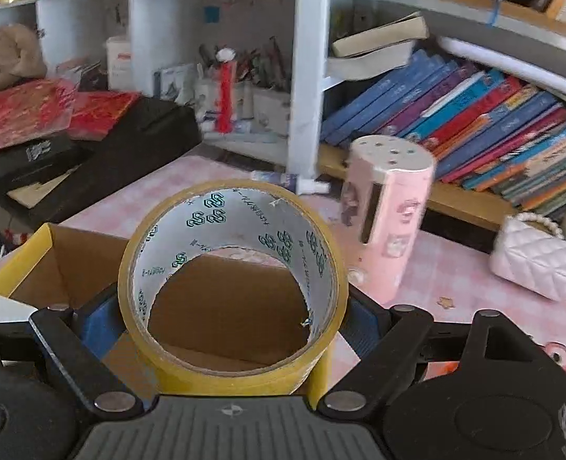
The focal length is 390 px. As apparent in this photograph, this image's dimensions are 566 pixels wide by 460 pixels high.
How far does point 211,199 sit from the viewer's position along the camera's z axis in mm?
141

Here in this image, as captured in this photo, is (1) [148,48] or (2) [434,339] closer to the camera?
(2) [434,339]

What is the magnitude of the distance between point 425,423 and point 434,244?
1.614 ft

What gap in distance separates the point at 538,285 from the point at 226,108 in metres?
0.522

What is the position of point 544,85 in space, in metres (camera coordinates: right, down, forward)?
(0.376, -0.186, 0.431)

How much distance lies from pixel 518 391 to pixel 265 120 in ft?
2.443

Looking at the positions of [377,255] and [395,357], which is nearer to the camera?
[395,357]

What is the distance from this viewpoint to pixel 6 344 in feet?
0.234

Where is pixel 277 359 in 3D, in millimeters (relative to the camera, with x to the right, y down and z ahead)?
(-3, 111, 324)

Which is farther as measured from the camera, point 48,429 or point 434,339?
point 434,339

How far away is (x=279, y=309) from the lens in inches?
11.23

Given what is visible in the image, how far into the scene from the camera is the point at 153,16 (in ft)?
2.298

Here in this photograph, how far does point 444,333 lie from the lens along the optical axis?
0.290ft

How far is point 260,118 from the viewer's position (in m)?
0.760

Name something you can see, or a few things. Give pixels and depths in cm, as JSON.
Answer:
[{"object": "pink quilted pouch", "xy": [535, 256], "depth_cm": 41.3}, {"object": "yellow tape roll", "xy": [233, 293], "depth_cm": 28.3}, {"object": "pink cylinder", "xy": [388, 225], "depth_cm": 34.5}]

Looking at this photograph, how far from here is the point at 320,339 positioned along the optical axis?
0.108m

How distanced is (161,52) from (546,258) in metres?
0.812

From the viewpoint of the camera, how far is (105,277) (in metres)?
0.302
